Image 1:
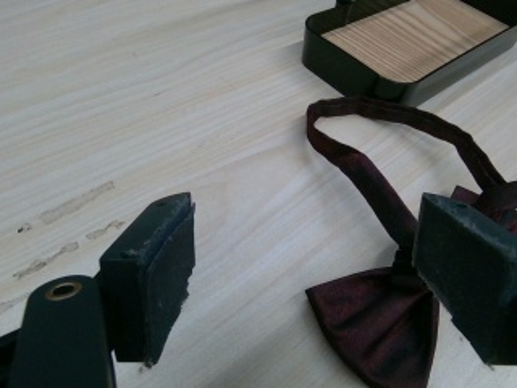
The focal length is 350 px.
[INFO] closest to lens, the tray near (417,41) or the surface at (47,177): the surface at (47,177)
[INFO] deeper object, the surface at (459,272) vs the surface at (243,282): the surface at (243,282)
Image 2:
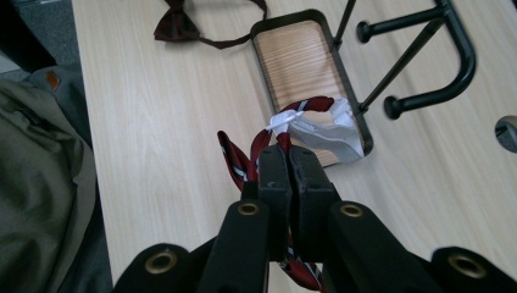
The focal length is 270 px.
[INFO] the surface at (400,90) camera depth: 345 millimeters
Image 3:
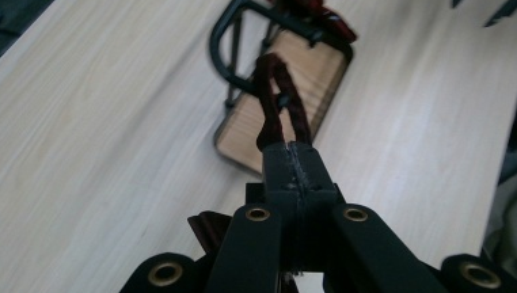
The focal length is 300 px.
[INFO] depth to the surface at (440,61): 401 millimeters
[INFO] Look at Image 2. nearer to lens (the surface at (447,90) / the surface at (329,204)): the surface at (329,204)
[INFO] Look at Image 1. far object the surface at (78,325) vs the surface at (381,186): the surface at (381,186)
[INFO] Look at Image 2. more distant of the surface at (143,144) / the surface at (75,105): the surface at (75,105)
